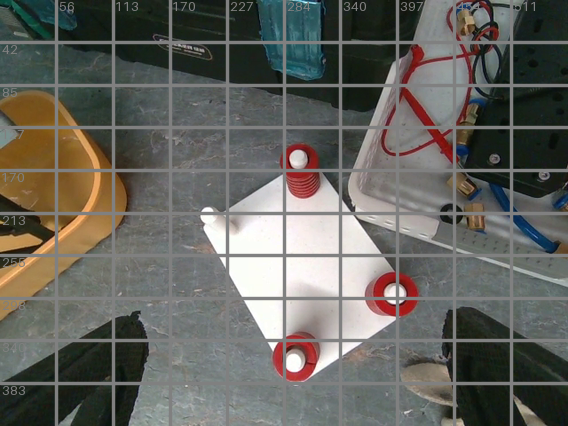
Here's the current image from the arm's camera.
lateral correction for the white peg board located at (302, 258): right
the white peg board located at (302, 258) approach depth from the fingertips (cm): 17.8
